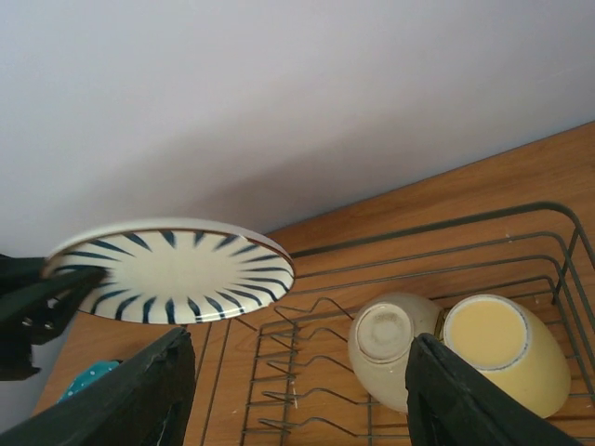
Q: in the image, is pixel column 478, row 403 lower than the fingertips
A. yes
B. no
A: A
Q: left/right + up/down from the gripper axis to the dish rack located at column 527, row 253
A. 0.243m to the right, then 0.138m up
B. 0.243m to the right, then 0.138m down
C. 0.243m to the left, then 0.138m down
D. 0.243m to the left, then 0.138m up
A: B
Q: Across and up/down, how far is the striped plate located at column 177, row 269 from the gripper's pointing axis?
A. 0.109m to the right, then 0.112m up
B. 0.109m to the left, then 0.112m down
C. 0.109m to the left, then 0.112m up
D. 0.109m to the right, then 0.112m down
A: B
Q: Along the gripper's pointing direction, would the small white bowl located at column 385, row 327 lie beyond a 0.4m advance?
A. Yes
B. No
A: B
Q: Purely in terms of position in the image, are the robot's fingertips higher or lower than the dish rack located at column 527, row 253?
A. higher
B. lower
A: B
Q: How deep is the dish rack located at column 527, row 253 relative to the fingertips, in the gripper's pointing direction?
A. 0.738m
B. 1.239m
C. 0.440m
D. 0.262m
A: D
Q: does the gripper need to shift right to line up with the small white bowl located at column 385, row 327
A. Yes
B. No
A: A
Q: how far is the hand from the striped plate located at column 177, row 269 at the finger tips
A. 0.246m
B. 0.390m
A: A
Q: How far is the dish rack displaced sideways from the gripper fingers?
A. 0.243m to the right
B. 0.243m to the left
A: A
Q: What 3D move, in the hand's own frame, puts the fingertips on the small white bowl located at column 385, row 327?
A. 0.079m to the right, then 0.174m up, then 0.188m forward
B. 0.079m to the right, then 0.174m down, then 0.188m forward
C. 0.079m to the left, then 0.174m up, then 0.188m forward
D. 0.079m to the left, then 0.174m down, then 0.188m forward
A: B
